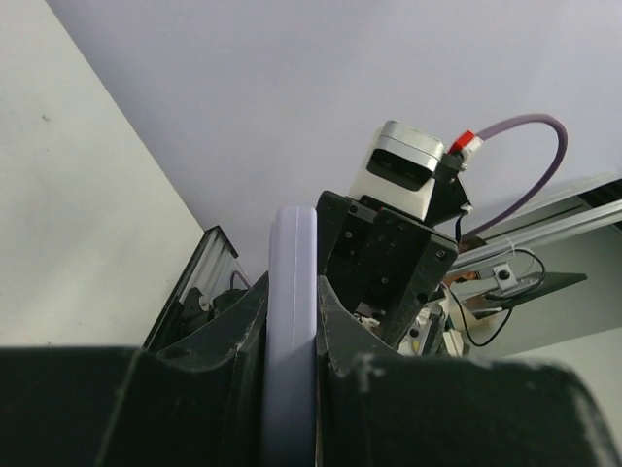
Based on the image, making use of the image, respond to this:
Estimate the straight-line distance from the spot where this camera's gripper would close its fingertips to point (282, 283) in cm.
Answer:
5.5

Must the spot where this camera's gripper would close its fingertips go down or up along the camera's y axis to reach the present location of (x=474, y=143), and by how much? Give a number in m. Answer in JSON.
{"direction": "up", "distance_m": 0.097}

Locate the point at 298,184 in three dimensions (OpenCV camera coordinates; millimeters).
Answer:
(-22, -117, 842)

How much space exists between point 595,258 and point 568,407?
368.6 centimetres

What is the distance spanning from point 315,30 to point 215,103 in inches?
9.12

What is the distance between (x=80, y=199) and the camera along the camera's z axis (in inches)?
21.03

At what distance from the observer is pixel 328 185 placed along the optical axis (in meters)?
0.84

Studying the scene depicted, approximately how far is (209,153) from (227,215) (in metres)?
0.15

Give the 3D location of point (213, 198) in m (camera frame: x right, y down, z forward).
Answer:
(-0.213, -0.086, 0.850)

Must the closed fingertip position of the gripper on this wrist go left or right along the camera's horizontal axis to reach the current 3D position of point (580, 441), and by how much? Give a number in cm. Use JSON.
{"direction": "right", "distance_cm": 2.6}

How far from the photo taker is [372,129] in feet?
2.58

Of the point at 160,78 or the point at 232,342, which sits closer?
the point at 232,342

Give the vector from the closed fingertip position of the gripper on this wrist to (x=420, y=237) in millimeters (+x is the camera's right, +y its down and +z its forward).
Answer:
(83, -17, 119)

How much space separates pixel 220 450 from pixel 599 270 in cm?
358.1

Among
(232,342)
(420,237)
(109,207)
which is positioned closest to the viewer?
(232,342)

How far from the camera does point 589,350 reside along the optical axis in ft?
7.65

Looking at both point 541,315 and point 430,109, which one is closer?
point 430,109

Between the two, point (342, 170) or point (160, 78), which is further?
point (342, 170)

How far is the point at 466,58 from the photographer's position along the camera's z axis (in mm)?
723

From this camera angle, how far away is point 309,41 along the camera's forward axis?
0.69 meters

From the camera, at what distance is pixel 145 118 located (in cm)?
75.1

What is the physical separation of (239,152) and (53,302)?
1.515 ft

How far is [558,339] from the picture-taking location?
2.56 meters

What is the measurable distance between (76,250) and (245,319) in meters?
0.50

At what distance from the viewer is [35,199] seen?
1.537ft

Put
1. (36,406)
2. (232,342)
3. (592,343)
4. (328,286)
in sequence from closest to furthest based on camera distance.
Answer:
(36,406) → (232,342) → (328,286) → (592,343)

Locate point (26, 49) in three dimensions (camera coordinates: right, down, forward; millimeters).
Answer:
(-403, -269, 540)
